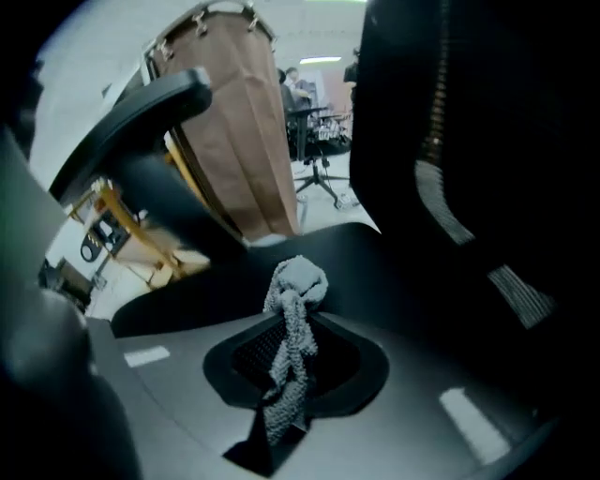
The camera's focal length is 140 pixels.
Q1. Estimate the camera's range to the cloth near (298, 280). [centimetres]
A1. About 11.0 cm

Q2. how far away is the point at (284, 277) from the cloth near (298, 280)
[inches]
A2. About 0.5 in

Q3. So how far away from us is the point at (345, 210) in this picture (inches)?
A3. About 41.7 in

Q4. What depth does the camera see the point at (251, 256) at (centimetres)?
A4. About 16.9 cm

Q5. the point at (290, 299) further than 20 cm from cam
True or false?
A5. False

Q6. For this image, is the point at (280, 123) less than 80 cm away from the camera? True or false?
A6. True

